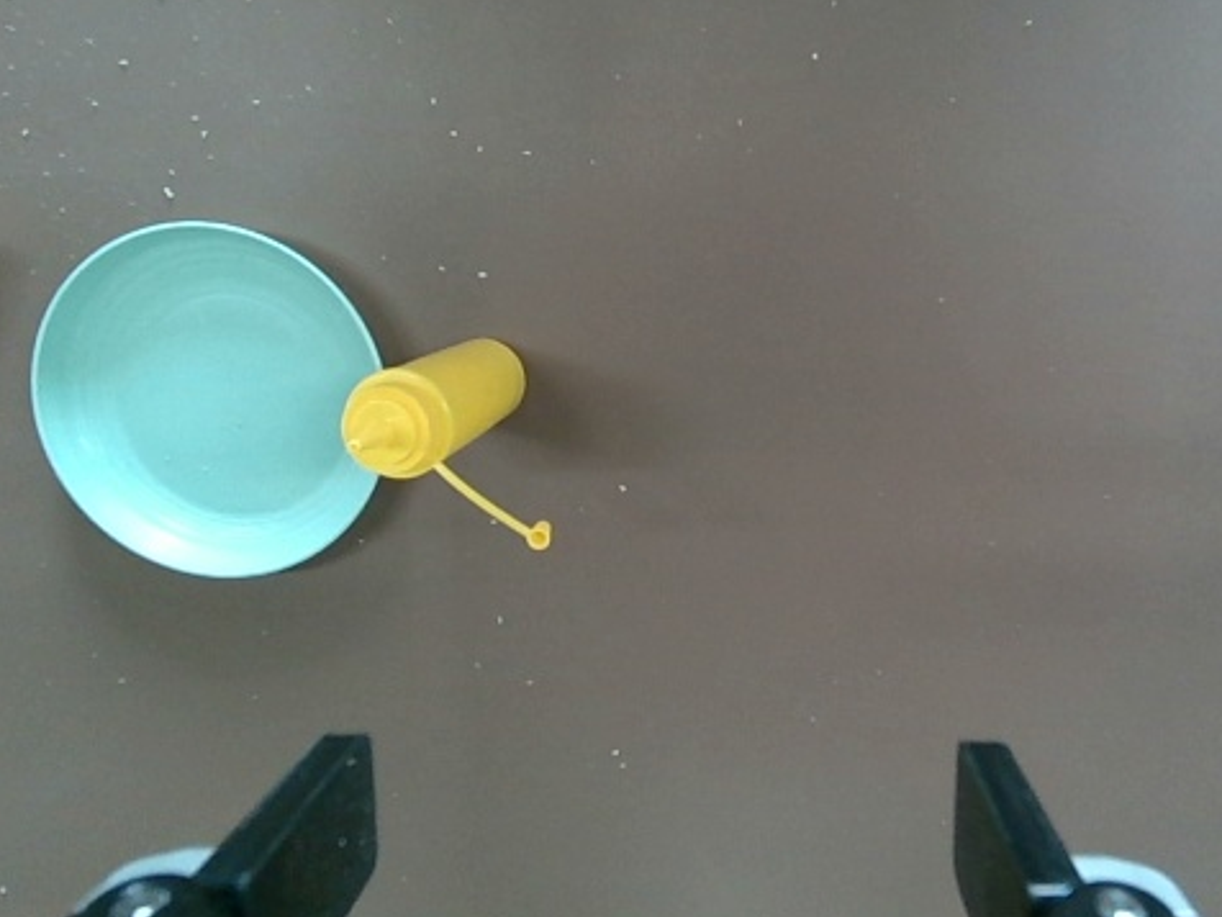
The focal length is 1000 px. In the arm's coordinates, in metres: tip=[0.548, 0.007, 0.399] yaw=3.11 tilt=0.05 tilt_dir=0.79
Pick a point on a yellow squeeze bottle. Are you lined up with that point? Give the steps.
Yellow squeeze bottle: pixel (422, 409)
Spot straight below the gripper: (737, 402)
Offset right in the image: about -0.126 m
Offset up in the image: about 0.022 m
Image right, in the arm's axes = (cos(yaw), sin(yaw)) = (cos(3.11), sin(3.11)) = (-1.000, 0.032)
Image up, in the arm's axes = (-sin(yaw), cos(yaw)) = (-0.032, -1.000)
Move = offset right * image right + offset up * image up = -0.126 * (-1.000, 0.032) + 0.022 * (-0.032, -1.000) = (0.125, -0.026) m
Target = tip + move = (0.548, 0.007) + (0.125, -0.026) = (0.673, -0.019) m
Length of the move = sqrt(0.125^2 + (-0.026)^2) = 0.128 m
Lined up (within 0.02 m)? 0.128 >= 0.02, so no
